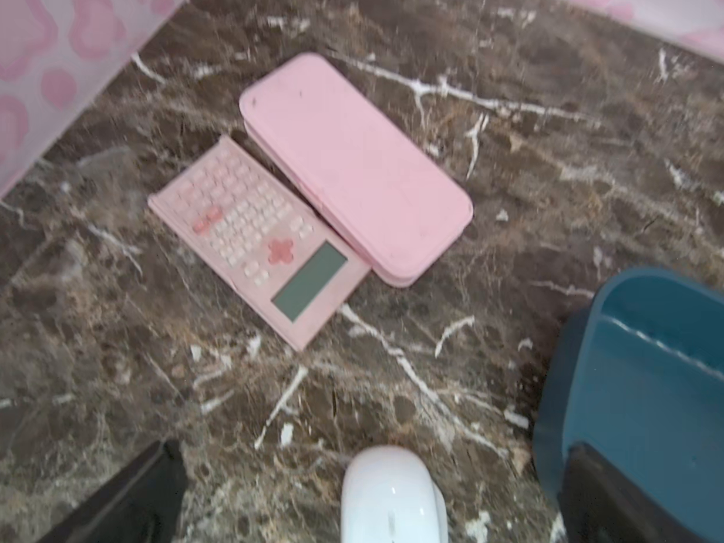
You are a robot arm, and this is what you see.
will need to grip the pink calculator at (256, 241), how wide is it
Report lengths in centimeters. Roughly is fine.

I'd say 8 cm.

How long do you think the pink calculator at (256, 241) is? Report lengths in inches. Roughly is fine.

Around 6 in long.

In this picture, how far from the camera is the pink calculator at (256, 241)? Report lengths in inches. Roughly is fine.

12 in, roughly.

